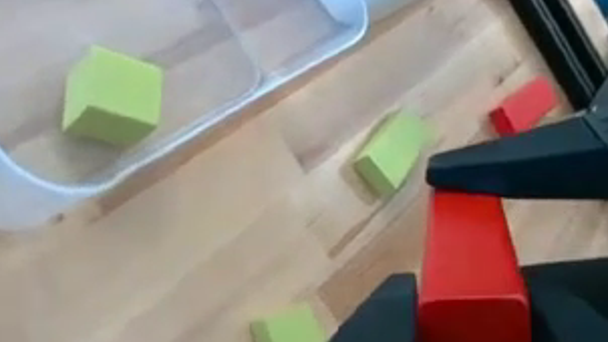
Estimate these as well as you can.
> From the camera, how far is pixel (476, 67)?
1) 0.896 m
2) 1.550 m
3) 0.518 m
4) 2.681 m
3)
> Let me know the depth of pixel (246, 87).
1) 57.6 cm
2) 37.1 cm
2)
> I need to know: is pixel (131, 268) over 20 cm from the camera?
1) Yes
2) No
1)
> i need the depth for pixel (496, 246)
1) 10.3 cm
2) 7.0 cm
1)
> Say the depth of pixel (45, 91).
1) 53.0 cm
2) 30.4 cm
2)
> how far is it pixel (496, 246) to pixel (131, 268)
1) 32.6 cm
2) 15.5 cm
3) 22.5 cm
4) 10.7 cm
3)
